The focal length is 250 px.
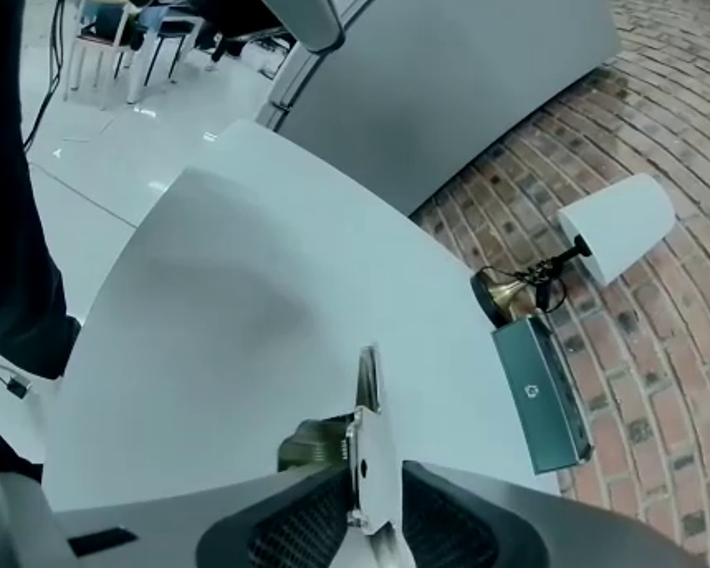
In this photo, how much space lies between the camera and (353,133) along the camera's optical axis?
2.119ft

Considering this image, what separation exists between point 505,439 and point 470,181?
2.590ft

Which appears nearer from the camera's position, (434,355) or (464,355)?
(434,355)

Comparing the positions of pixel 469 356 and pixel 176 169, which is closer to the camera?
pixel 176 169

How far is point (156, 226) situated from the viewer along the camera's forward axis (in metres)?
0.148

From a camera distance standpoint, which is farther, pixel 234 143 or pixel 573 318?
pixel 573 318

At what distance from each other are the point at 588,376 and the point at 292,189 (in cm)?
56.5

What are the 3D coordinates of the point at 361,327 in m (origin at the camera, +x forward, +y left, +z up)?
(0.207, -0.005, -0.036)

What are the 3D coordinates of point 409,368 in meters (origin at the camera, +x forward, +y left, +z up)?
(0.213, -0.050, -0.076)

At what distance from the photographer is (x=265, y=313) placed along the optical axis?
0.160 metres

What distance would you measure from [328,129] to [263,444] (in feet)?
2.348

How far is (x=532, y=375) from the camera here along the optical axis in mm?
308

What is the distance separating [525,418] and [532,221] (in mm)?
490

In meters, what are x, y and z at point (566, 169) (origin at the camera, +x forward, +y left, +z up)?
(0.512, -0.527, 0.323)

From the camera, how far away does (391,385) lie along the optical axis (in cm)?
18.8

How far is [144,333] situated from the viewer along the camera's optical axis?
108 millimetres

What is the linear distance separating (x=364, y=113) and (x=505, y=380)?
68.1 centimetres

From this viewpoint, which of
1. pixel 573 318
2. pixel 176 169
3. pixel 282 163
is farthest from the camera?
pixel 573 318

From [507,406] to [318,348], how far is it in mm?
300

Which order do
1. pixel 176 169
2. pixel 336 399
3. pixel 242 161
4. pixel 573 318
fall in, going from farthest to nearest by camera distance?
pixel 573 318 → pixel 242 161 → pixel 176 169 → pixel 336 399

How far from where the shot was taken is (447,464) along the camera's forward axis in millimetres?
168

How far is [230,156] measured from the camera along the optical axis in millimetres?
239

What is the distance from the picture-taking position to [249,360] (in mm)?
135
